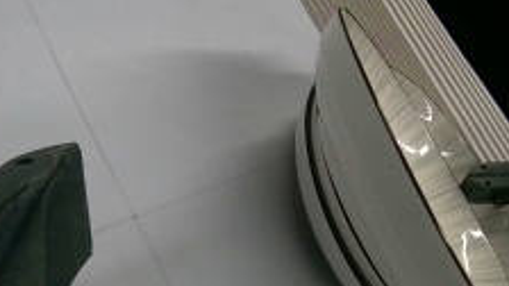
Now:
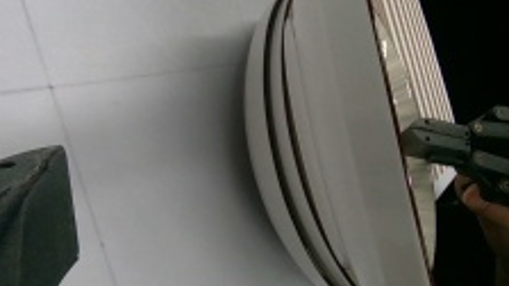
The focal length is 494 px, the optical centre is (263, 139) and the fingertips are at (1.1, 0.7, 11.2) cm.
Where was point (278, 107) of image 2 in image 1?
[327, 189]
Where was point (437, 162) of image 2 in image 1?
[507, 203]
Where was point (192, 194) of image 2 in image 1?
[271, 284]
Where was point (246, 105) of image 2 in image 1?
[302, 194]
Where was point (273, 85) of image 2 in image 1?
[319, 170]
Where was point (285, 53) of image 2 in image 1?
[320, 139]
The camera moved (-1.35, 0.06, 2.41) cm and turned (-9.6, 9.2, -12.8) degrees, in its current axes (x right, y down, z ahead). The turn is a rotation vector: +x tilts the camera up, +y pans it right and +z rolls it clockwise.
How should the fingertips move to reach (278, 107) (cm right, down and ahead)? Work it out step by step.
Same point in image 1: (327, 189)
Lens distortion: small
Corrected for the turn = (327, 189) rotated by (9.6, -9.2, 12.8) degrees = (244, 110)
Parallax in x = 244 - 278 = -34 px
Pixels from centre = 244 - 263 = -19 px
Depth = (focal length * move right - pixels from centre * move ahead) / parallax = (494 * (-1.35) - (-19) * 2.41) / (-34) = (-666.9 - (-45.79)) / (-34) = -621.11 / (-34) = 18.3 cm
Right of the camera = (x - centre x) * depth / focal length = (278 - 263) * 18.3 / 494 = 0.6 cm
Down from the camera = (y - centre y) * depth / focal length = (107 - 139) * 18.3 / 494 = -1.2 cm
From the fingertips = (right, down, depth) - fingertips = (0.6, -1.2, 18.3) - (1.1, 0.7, 11.2) = (-0.5, -1.9, 7.1) cm
If I closed now, would that point be between the fingertips? no
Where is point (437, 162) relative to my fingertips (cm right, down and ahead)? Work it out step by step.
Same point in image 1: (507, 203)
Lens distortion: small
Corrected for the turn = (507, 203) rotated by (9.6, -9.2, 12.8) degrees = (403, 159)
Parallax in x = 403 - 437 = -34 px
Pixels from centre = 403 - 263 = 140 px
Depth = (focal length * move right - pixels from centre * move ahead) / parallax = (494 * (-1.35) - 140 * 2.41) / (-34) = (-666.9 - 337.4) / (-34) = -1004.3 / (-34) = 29.5 cm
Right of the camera = (x - centre x) * depth / focal length = (437 - 263) * 29.5 / 494 = 10.4 cm
Down from the camera = (y - centre y) * depth / focal length = (162 - 139) * 29.5 / 494 = 1.4 cm
From the fingertips = (right, down, depth) - fingertips = (10.4, 1.4, 29.5) - (1.1, 0.7, 11.2) = (9.3, 0.7, 18.3) cm
If I closed now, would that point be between the fingertips? no
